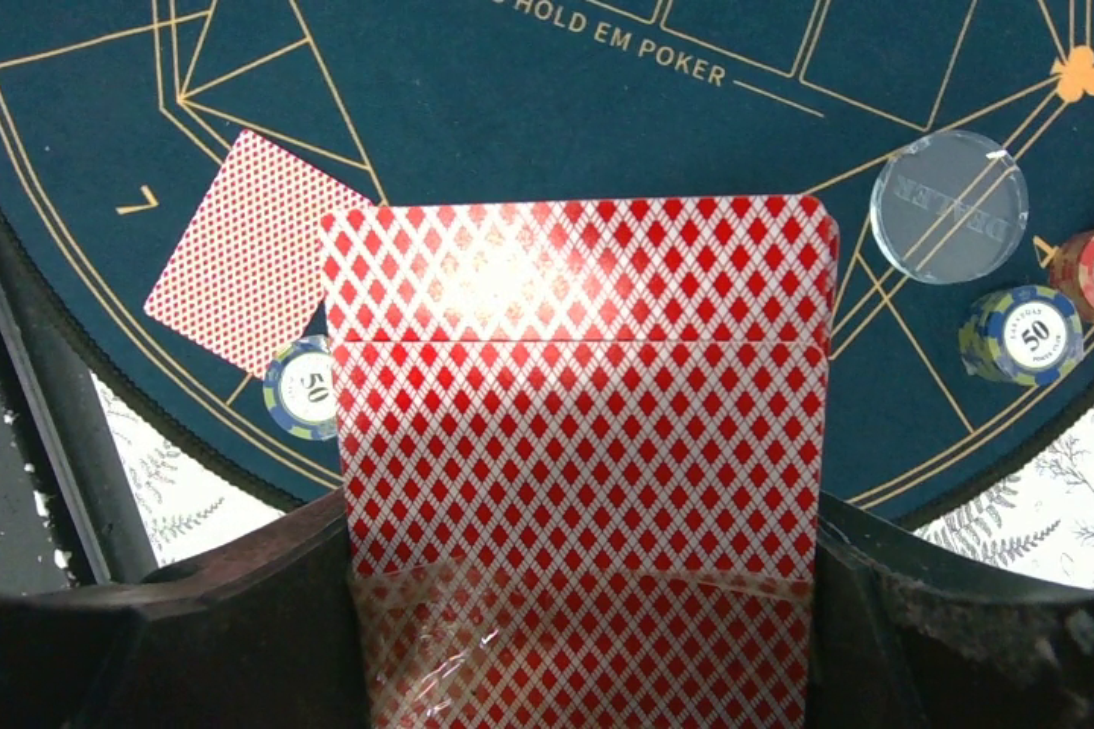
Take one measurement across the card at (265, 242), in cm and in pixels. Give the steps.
True span ≈ 8.8 cm
Endpoints: (207, 348), (309, 165)
Span in the image = √((309 - 207)² + (348 - 165)²) = 210 px
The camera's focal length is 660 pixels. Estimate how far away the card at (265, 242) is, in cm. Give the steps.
Distance = focal length · true span / span in the image = 660 · 8.8 / 210 = 27.7 cm
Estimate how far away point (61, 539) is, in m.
0.28
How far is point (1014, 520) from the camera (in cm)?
28.9
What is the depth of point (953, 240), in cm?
27.3
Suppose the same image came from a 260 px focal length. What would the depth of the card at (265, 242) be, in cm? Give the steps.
Distance = focal length · true span / span in the image = 260 · 8.8 / 210 = 10.9 cm
